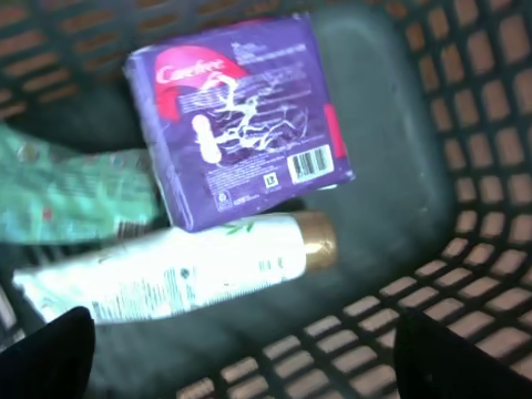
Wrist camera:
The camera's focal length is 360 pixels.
[request] A vertical partition drawn in the image halfway between the green pouch and the white tube splits the picture in two. Which part holds the green pouch: left or right?
[reply] Left
[request] Discarding the one that sits lower in the picture, which of the white tube or the purple pack is kept?
[reply] The purple pack
[request] If you index the photo as a matrix with rows counted from the top, does the green pouch sit in an earlier row than the purple pack?
[reply] No
[request] Scanning the picture right to left like Arabic text, which would you reach first, the green pouch or the purple pack?
[reply] The purple pack
[request] Moving the white tube away from the photo's centre by pulling: which side is the puller on, right or left?
[reply] Left
